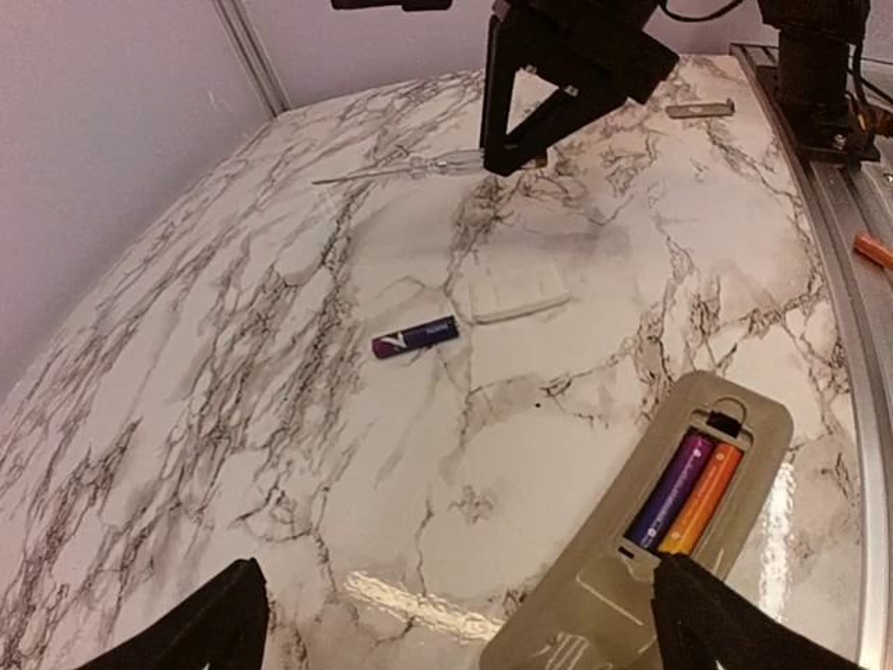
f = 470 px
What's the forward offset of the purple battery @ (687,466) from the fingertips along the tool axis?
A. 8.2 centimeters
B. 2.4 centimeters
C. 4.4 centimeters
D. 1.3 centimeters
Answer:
C.
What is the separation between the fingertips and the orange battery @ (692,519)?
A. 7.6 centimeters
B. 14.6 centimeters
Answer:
A.
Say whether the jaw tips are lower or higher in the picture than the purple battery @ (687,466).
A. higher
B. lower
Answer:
B.
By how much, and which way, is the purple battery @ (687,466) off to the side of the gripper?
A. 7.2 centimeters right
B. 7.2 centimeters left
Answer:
A.
